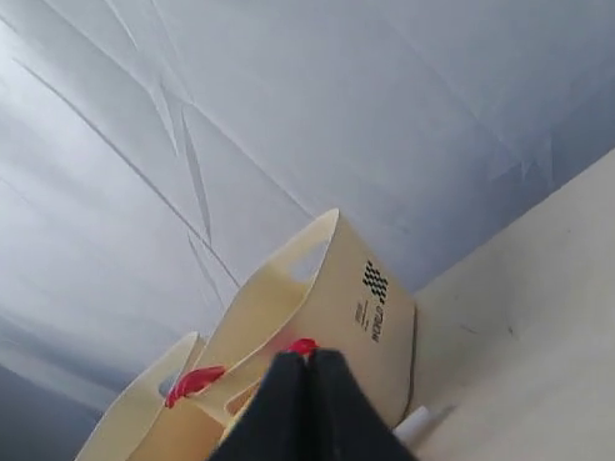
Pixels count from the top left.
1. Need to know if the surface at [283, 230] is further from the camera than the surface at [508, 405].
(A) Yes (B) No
(A) Yes
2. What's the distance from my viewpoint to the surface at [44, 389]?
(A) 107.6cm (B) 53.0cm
(A) 107.6cm
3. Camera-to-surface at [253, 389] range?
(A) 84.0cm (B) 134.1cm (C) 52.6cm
(C) 52.6cm
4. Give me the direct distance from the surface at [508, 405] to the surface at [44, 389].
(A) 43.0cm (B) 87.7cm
(B) 87.7cm
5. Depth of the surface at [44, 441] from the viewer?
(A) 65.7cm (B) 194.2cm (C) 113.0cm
(C) 113.0cm
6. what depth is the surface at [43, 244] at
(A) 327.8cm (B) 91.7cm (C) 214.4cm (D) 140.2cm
(B) 91.7cm
